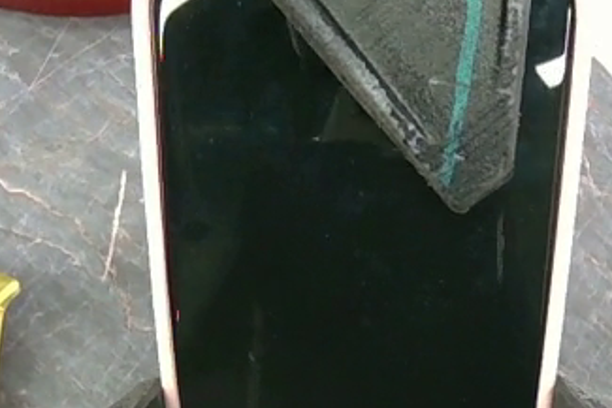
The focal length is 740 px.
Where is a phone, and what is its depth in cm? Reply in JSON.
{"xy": [358, 333], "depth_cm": 13.2}
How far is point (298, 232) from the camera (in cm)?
12.6
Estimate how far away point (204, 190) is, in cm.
12.4
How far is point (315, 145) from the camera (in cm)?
12.1
